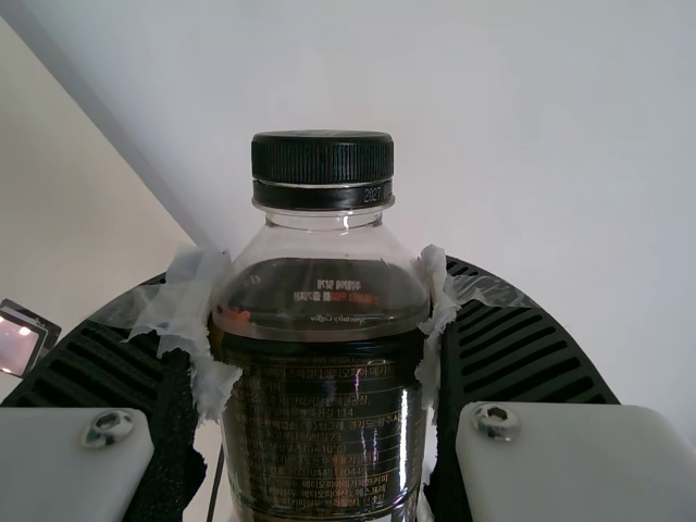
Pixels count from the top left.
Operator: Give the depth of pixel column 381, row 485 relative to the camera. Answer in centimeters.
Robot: Approx. 10.3 centimeters.
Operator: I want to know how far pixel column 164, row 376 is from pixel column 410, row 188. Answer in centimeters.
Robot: Approx. 47.3 centimeters.
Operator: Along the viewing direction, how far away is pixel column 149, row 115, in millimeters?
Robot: Approx. 433 millimeters.
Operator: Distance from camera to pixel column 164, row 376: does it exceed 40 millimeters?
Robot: Yes.
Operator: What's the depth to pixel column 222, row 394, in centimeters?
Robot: Approx. 9.6 centimeters.
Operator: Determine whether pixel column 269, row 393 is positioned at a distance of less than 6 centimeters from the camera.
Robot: No.
